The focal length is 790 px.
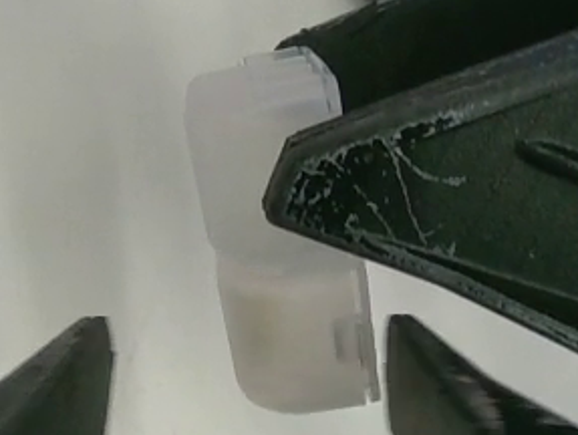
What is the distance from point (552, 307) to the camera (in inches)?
4.54

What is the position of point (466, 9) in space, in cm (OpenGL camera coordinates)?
(3.2, 3.8, -14.5)

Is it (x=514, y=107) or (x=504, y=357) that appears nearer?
(x=514, y=107)

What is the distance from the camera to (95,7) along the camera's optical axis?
30.5 cm

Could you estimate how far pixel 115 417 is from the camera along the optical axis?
277mm

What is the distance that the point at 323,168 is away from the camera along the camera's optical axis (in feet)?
0.352

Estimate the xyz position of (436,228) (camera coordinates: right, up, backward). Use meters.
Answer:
(0.021, -0.002, -0.112)

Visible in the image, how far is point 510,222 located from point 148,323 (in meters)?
0.206

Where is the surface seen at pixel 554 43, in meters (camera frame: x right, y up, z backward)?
(0.035, 0.023, -0.105)

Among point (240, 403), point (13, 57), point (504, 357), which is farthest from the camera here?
point (504, 357)

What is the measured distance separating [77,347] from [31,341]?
0.478 ft

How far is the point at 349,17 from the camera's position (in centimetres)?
14.6

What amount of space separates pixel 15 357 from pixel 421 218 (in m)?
0.185

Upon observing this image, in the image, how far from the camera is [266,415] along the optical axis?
332 mm

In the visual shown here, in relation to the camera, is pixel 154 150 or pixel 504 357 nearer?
pixel 154 150

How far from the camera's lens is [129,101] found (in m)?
0.309

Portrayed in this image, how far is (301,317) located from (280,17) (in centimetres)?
28.5

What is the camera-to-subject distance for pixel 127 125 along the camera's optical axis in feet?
1.005

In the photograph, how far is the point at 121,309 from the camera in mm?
288

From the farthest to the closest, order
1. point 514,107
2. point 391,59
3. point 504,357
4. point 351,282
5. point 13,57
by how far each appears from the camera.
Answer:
point 504,357
point 13,57
point 391,59
point 351,282
point 514,107

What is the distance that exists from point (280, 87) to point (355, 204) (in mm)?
34

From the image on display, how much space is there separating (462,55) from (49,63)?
18.3cm
